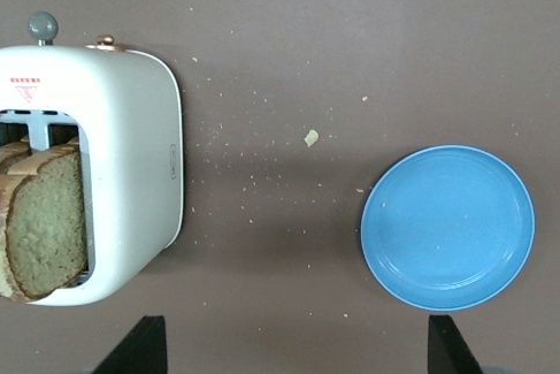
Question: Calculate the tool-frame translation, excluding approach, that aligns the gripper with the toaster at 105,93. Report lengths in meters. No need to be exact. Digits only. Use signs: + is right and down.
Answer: [-0.17, -0.10]

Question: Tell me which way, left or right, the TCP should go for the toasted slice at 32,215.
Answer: left

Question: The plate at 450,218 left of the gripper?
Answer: no

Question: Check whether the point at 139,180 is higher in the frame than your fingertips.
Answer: yes

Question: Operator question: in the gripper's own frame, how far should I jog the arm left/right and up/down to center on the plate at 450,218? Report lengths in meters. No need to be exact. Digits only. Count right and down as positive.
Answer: [0.16, 0.04]

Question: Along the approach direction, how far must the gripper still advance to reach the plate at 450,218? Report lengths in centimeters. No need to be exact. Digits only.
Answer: 36

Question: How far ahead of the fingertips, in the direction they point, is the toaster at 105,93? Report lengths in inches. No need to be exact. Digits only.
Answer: 8

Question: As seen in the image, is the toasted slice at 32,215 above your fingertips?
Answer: yes

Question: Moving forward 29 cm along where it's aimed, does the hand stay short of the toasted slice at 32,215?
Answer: no

